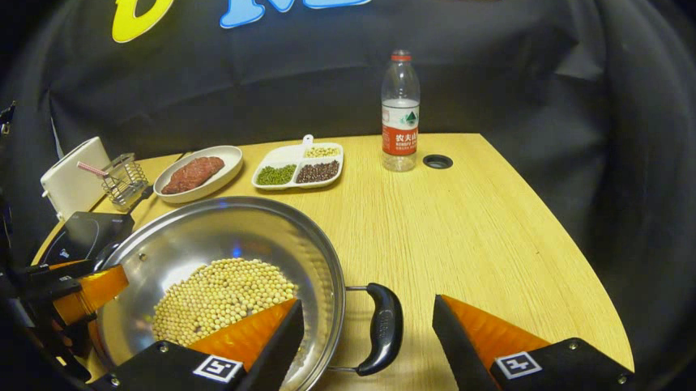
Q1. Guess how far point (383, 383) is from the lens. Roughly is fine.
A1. 6 inches

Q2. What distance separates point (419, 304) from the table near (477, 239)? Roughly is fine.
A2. 5 inches

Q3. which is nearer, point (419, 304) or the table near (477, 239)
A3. point (419, 304)

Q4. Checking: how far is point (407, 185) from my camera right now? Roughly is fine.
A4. 16 inches

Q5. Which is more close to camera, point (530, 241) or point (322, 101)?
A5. point (530, 241)

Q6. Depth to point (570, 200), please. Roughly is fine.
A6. 20 inches

